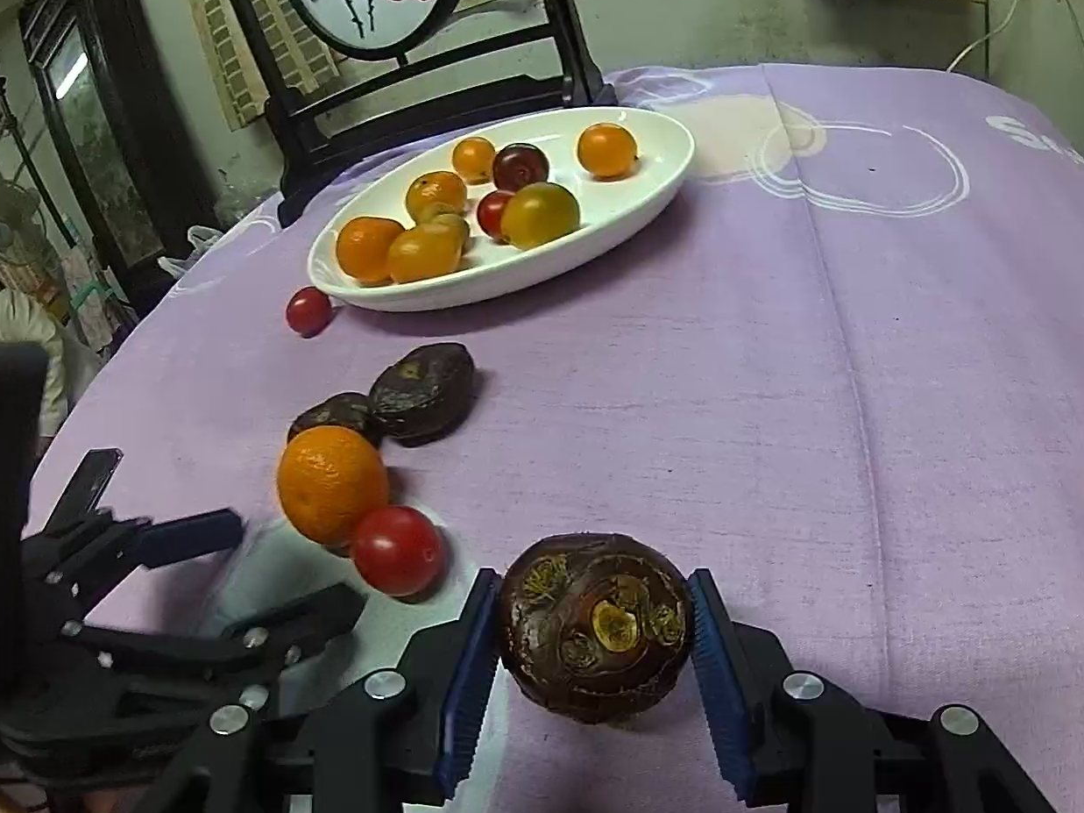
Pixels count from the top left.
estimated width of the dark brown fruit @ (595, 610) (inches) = 1.6
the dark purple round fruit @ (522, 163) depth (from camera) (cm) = 31.0
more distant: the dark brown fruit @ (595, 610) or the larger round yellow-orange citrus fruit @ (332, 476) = larger round yellow-orange citrus fruit
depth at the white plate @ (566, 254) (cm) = 23.3
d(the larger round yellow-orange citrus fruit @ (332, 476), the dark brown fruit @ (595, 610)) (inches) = 4.4
